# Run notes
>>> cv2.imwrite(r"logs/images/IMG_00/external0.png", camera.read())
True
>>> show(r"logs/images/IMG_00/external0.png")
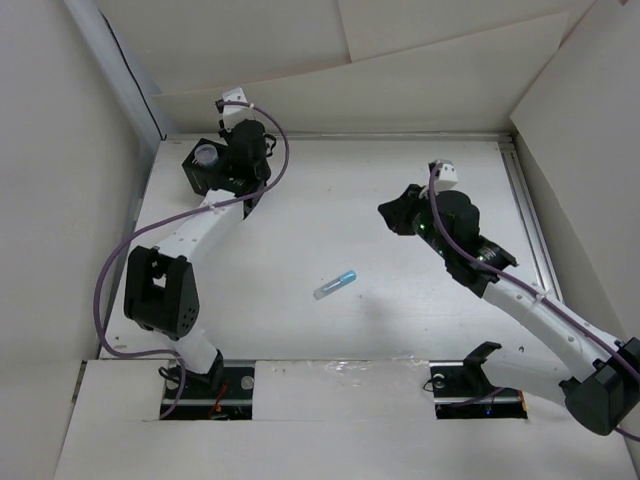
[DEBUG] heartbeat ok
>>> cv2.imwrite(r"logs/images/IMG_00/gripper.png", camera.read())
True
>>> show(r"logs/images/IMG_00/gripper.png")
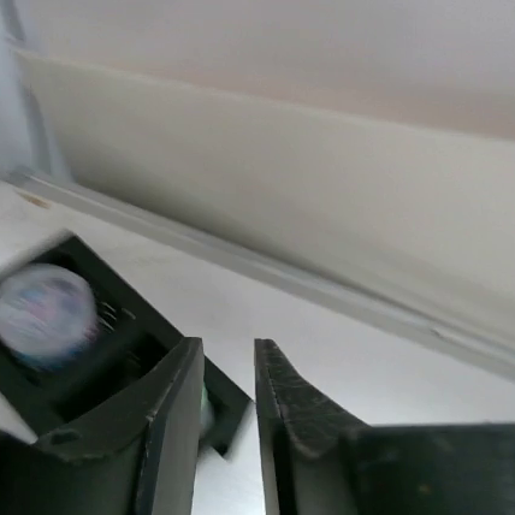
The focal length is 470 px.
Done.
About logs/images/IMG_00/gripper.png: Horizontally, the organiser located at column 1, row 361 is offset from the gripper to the left.
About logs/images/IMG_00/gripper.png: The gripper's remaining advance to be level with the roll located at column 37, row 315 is 9.7 centimetres.
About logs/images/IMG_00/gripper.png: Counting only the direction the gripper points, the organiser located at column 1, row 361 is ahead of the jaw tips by 6.9 centimetres.
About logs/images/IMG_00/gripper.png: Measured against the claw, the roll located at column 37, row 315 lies left.
